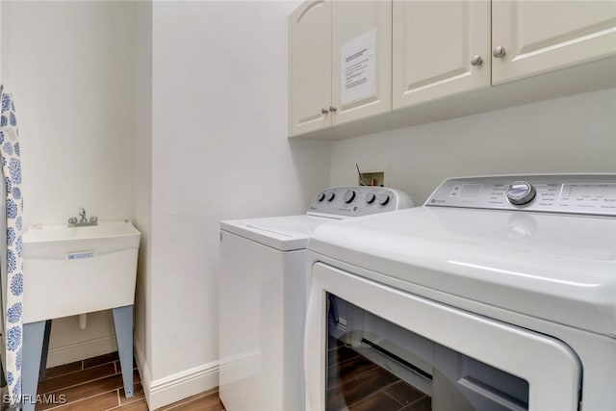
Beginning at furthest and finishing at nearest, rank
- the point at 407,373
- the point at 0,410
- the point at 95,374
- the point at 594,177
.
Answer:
the point at 95,374 → the point at 0,410 → the point at 594,177 → the point at 407,373

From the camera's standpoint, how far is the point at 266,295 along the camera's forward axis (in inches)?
40.2

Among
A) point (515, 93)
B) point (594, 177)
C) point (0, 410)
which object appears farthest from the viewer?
point (0, 410)

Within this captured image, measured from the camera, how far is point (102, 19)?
1823 millimetres

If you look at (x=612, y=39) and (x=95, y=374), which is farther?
(x=95, y=374)

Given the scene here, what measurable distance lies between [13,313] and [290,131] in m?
1.47

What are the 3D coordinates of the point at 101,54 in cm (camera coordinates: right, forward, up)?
(-125, 183, 92)

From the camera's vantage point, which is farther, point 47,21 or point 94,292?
point 47,21

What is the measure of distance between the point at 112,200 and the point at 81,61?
2.75 ft

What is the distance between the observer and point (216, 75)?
154cm

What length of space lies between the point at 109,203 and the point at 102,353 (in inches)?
36.8

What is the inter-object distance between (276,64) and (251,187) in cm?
72

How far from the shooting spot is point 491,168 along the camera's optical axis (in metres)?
1.17

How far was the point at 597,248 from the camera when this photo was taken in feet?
1.62

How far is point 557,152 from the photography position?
3.31 feet

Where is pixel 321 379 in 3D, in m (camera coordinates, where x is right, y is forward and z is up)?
(0.04, 0.79, -0.46)

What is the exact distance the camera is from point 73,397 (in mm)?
1496

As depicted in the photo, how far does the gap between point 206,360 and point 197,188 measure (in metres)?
0.89

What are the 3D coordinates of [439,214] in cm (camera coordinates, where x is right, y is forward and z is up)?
(42, 97, -3)

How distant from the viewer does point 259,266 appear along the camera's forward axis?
1.06 metres

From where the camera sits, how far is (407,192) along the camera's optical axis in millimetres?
1465

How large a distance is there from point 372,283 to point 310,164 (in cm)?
131

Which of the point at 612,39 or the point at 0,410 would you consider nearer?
the point at 612,39
